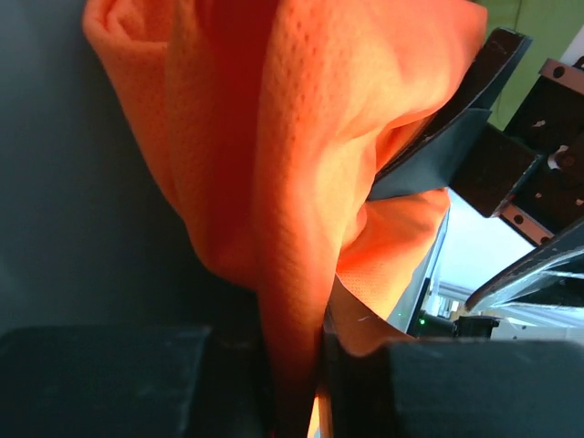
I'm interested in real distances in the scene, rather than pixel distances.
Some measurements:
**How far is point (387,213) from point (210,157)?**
14.7 centimeters

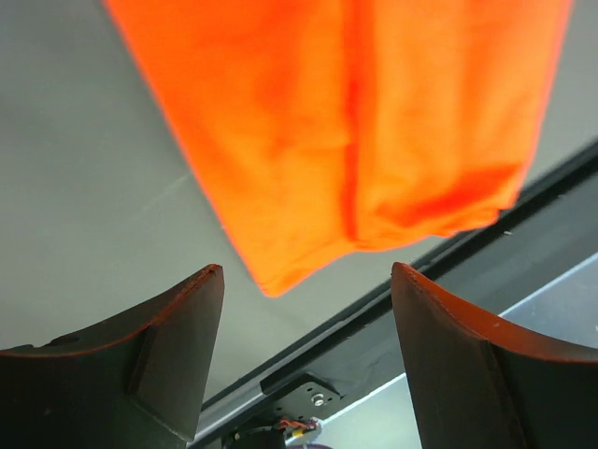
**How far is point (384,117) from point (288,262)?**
11.2 centimeters

